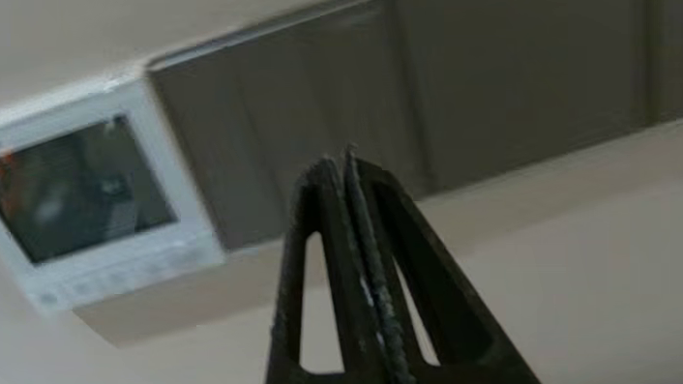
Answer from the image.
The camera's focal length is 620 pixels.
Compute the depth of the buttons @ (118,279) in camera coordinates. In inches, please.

9.8 inches.

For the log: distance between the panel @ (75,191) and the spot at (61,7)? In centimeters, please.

6.7 centimeters.

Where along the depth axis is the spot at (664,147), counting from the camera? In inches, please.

10.9 inches.

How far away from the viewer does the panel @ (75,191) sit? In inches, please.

8.9 inches.

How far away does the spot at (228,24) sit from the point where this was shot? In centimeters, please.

21.6 centimeters.

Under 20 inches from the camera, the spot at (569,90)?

Yes.

